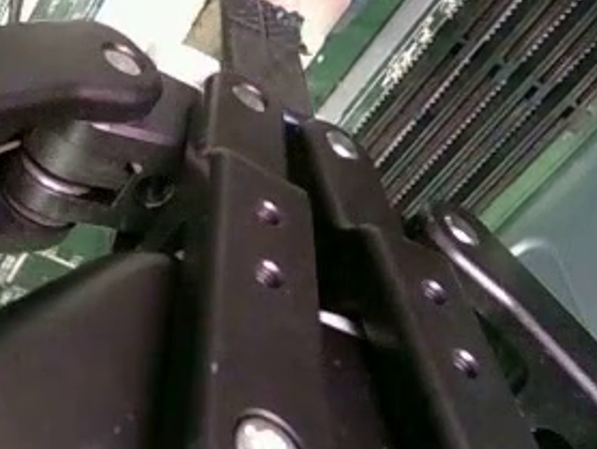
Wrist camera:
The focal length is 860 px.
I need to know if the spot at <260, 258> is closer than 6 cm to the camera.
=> nope
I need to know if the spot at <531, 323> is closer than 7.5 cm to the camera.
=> nope
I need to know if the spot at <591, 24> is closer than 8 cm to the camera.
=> nope
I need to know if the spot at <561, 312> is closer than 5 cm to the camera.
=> nope
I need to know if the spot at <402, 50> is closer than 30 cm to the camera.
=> yep
